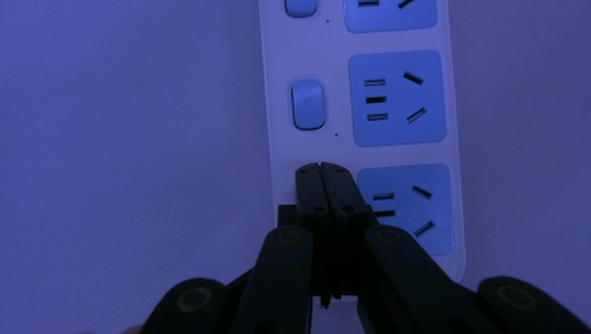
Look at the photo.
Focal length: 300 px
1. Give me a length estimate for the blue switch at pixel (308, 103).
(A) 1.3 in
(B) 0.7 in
(B) 0.7 in
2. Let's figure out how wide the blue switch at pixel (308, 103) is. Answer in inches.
0.4 in.
